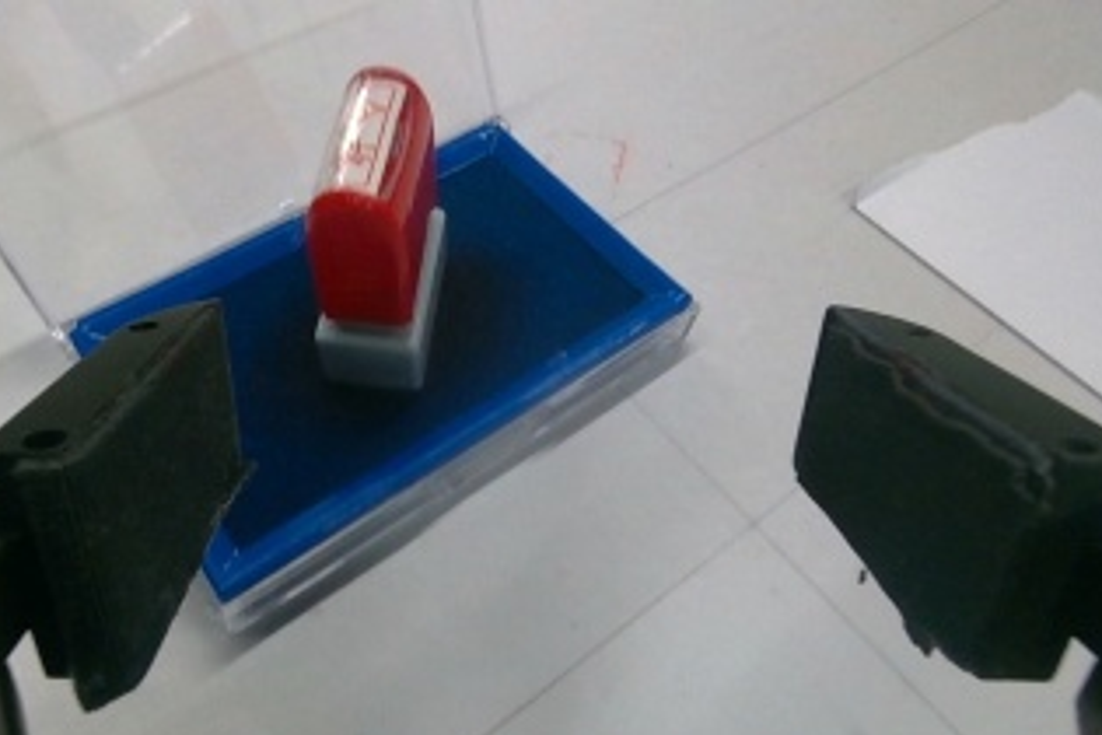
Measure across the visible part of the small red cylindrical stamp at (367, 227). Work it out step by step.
Physical size ≈ 5.2 cm
Endpoints: (347, 319), (402, 70)
Size in pixels = √((402 - 347)² + (319 - 70)²) = 255 px
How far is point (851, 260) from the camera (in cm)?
22.1
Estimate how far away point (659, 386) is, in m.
0.198
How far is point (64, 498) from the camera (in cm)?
6.9
